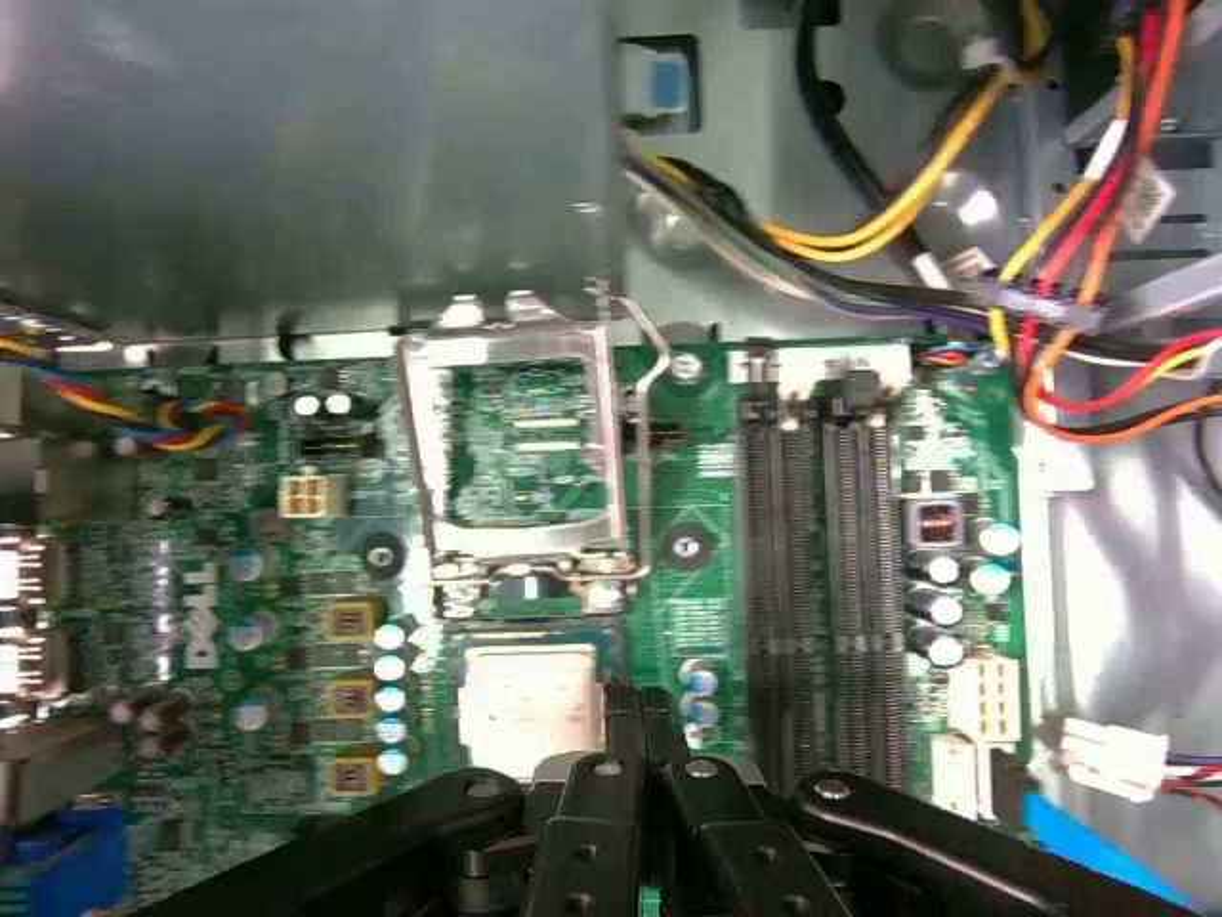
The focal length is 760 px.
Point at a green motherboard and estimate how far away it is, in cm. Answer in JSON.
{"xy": [825, 612], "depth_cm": 18.1}
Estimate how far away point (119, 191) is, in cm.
10.7
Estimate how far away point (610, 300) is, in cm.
16.4
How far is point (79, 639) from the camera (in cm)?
19.1
